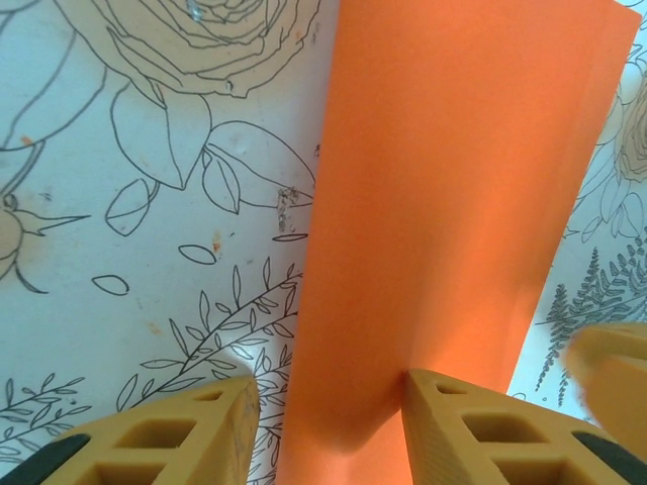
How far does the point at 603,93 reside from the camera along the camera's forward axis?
11.3 centimetres

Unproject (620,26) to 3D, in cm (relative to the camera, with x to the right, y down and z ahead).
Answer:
(8.1, -5.8, 10.6)

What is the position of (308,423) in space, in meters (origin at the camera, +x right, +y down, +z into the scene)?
(-0.003, 0.046, 0.100)

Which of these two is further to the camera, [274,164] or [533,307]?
[533,307]

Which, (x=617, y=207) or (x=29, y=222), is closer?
(x=29, y=222)

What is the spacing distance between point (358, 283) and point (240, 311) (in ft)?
0.086

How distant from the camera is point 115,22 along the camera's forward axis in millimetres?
57

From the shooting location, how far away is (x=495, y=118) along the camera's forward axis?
9.3 centimetres

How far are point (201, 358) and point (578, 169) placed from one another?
0.392 ft

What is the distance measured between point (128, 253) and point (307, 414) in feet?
0.194

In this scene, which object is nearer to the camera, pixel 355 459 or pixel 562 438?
pixel 562 438

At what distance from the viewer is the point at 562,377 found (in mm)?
166

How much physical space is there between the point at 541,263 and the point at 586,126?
0.043m

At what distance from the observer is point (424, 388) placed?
8.0cm

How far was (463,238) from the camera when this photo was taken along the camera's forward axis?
0.101m

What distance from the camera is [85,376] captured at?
0.242 ft

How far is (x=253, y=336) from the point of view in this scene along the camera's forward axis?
0.088 metres

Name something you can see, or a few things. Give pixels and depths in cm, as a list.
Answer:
- paper (455, 182): 9.2 cm
